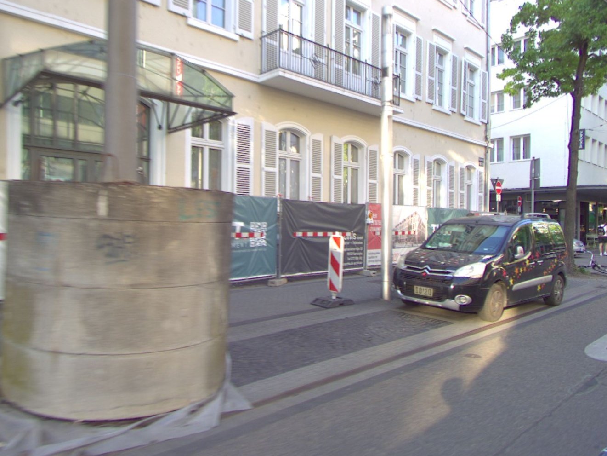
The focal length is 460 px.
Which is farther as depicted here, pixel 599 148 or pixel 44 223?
pixel 599 148

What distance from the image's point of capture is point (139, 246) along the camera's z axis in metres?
3.49

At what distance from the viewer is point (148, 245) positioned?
3.51m

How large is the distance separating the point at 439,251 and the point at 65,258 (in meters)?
6.69

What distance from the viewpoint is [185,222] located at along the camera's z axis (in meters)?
3.71

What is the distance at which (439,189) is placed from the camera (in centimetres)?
1843

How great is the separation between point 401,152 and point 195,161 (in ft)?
28.5

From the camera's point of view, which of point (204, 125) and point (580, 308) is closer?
point (580, 308)

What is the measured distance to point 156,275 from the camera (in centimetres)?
355

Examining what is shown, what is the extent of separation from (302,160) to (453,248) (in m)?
5.31

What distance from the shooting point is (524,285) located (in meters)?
8.57

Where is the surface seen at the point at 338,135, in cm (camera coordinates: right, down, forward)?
(100, -258, 1346)

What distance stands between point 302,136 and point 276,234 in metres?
2.83

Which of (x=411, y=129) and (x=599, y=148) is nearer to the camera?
(x=411, y=129)

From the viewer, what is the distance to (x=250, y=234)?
9991mm

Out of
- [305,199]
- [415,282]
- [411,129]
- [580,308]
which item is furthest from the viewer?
[411,129]

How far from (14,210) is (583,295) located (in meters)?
11.5

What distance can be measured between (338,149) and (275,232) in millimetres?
3976

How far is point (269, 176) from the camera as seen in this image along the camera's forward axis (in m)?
11.5

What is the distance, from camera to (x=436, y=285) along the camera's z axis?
7898mm

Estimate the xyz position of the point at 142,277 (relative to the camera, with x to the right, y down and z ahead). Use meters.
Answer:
(-1.28, 0.38, 3.51)

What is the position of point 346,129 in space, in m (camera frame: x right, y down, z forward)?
(1.26, -2.81, 13.83)

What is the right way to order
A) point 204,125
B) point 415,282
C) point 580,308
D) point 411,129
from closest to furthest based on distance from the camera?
1. point 415,282
2. point 580,308
3. point 204,125
4. point 411,129
